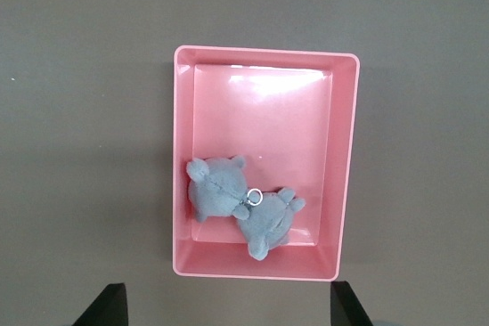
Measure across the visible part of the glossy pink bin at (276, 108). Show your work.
Real size ≈ 32.2 cm
Edge pixels: (258, 277), (267, 50)
Apparent size = √((267 − 258)² + (277 − 50)²) = 227 px
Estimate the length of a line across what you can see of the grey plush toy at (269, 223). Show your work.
Real size ≈ 10.5 cm
Edge pixels: (247, 246), (295, 198)
Apparent size = √((295 − 247)² + (246 − 198)²) = 68 px
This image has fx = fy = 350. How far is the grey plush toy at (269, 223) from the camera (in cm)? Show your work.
Distance = focal length × real size ÷ apparent size = 350 × 10.5 ÷ 68 = 54.0 cm
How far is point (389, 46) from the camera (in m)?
0.54
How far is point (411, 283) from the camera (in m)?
0.61
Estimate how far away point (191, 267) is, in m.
0.51
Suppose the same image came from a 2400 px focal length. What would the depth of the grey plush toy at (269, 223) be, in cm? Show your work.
Distance = focal length × real size ÷ apparent size = 2400 × 10.5 ÷ 68 = 370.6 cm
